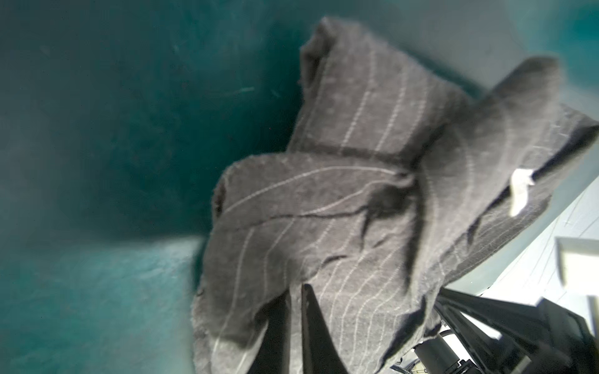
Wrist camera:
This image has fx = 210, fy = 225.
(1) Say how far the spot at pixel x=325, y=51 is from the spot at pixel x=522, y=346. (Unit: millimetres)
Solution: 284 millimeters
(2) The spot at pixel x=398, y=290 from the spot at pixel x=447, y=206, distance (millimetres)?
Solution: 68 millimeters
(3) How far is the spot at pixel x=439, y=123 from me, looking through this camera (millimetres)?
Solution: 66 millimeters
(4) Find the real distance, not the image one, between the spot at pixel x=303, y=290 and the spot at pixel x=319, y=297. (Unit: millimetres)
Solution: 23 millimeters
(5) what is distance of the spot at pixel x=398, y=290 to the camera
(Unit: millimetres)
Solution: 118 millimeters
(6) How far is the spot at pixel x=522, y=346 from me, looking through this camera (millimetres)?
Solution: 183 millimeters
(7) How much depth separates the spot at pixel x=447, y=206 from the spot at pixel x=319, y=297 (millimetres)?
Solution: 36 millimeters
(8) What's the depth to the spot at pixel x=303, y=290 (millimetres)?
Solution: 89 millimeters
